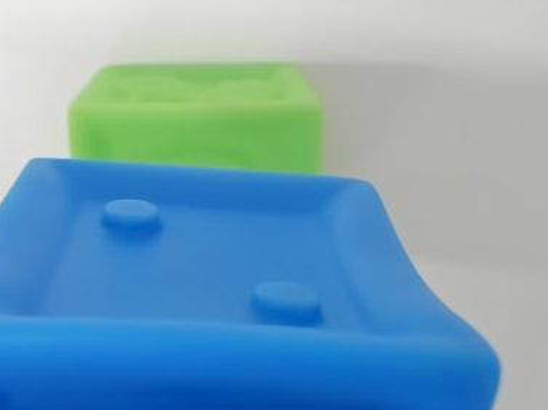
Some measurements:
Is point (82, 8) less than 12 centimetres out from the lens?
No.
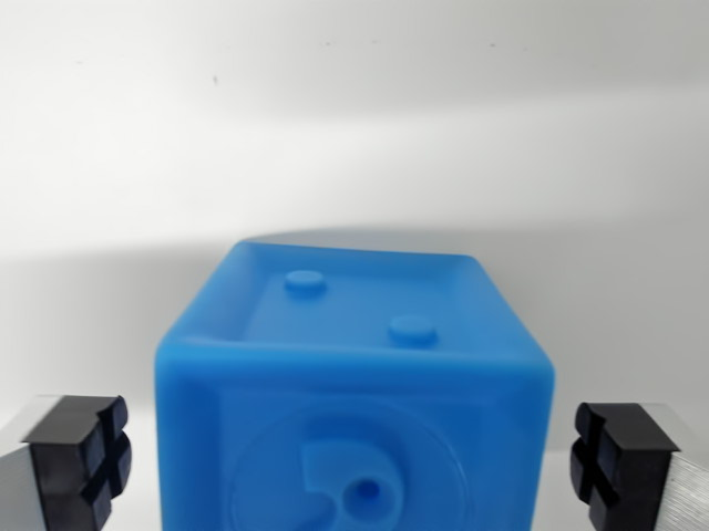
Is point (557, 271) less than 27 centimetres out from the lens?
Yes.
